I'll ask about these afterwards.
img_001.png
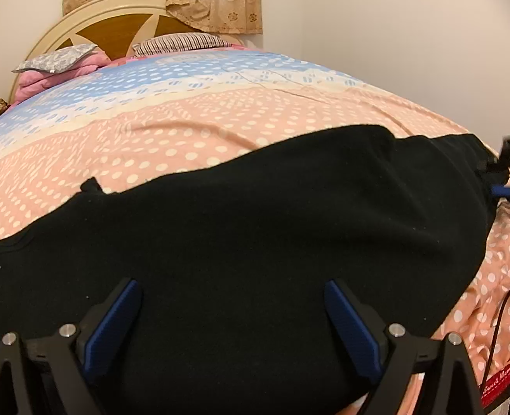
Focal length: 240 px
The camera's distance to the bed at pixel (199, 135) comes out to 0.207 m.
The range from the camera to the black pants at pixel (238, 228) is 0.123 m.
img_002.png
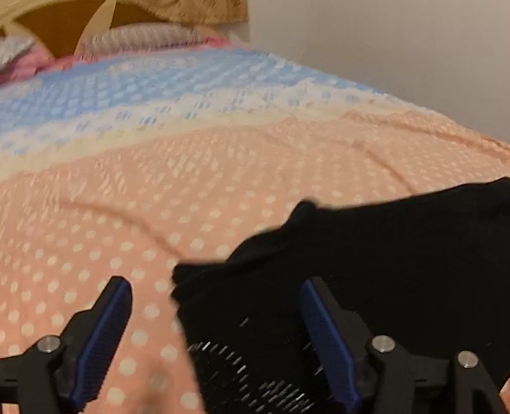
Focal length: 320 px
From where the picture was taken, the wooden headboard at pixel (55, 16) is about 1.215 m away.
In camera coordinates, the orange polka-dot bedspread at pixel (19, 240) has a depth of 0.225 m.
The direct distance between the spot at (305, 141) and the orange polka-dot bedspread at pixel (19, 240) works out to 0.347 m.
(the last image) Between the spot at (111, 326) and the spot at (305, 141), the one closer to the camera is the spot at (111, 326).
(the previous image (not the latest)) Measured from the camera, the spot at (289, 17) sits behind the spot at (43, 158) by 1.467 m.
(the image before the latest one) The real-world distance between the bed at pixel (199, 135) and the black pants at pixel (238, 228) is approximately 0.121 m.
